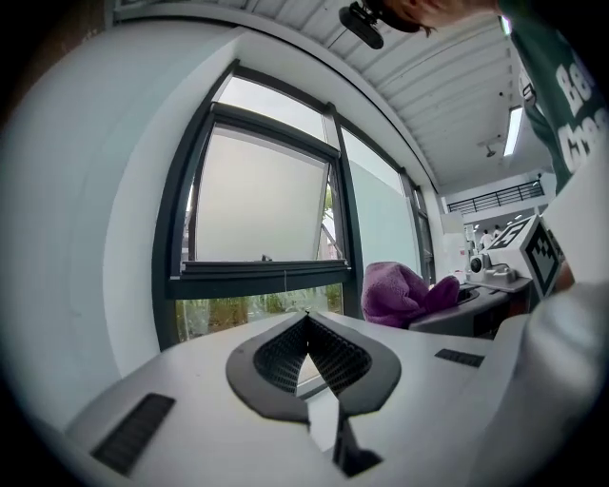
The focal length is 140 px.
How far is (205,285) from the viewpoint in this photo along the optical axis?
404mm

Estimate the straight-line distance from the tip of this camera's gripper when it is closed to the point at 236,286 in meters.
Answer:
0.441

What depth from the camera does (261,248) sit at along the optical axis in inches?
28.91

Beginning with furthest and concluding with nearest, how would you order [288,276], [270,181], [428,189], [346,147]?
[428,189]
[346,147]
[270,181]
[288,276]

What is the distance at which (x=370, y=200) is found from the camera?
3.941 ft

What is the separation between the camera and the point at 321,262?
668mm

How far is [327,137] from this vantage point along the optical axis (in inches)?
38.84

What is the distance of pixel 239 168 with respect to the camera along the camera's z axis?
26.39 inches

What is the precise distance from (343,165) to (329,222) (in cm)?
39.5

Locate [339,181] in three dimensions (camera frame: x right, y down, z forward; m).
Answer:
(0.220, -0.396, 0.869)

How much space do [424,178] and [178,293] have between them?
3.509 m

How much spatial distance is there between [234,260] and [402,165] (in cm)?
259.0

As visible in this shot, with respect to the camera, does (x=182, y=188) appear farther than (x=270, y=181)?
No

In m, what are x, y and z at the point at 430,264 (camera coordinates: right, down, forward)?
(2.393, 0.430, 2.210)

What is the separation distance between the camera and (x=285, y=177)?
823 millimetres

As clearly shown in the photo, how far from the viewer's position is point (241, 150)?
671 millimetres

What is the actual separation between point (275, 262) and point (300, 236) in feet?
1.157

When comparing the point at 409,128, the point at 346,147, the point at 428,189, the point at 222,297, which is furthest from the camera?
the point at 428,189

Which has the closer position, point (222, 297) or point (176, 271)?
point (176, 271)

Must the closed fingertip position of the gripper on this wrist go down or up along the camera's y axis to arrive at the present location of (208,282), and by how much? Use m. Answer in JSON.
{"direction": "down", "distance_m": 0.081}

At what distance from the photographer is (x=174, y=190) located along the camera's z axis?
1.167 ft

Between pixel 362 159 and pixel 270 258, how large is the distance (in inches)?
52.27

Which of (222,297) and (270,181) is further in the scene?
(270,181)

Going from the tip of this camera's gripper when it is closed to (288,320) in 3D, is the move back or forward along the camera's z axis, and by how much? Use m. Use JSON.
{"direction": "back", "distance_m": 0.021}

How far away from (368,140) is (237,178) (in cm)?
159.1

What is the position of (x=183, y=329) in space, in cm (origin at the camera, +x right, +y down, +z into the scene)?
(-46.9, 33.7, 40.2)

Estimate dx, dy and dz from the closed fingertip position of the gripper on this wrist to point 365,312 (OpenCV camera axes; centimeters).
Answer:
(4.7, 1.0, 0.7)
